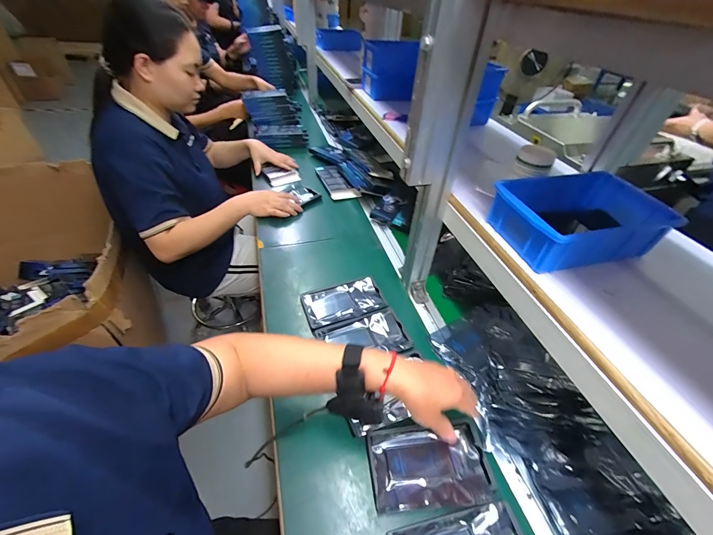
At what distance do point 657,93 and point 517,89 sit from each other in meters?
1.361

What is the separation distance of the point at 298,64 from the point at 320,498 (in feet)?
5.829

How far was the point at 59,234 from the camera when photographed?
1141 millimetres

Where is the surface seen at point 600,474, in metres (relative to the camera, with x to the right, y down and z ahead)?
(0.315, 0.267, 0.403)

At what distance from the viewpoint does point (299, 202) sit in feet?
2.816

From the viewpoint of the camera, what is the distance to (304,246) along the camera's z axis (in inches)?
29.72

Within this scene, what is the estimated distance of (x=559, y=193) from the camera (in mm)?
468

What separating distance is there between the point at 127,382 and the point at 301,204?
66.2 cm

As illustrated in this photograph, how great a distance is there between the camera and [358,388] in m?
0.382

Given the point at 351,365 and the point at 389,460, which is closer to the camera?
the point at 351,365

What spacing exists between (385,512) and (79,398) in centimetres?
35.8

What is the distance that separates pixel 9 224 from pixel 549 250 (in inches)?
62.34

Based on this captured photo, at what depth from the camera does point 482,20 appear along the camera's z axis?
35.9 centimetres

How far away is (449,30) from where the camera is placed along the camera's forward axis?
357mm

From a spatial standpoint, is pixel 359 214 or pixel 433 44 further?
pixel 359 214

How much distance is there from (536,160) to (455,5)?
25.1cm

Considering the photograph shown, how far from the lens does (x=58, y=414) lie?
19.7 centimetres

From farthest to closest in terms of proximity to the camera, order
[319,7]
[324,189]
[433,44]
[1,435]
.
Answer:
[319,7] > [324,189] > [433,44] > [1,435]

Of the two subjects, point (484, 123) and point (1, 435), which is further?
point (484, 123)

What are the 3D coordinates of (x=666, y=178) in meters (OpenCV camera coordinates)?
(1.063, -0.304, 1.072)

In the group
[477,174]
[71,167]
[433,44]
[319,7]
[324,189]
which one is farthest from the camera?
[319,7]

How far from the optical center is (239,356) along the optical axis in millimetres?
369

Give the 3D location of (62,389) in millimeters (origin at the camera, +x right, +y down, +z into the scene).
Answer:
(-193, 80, 205)
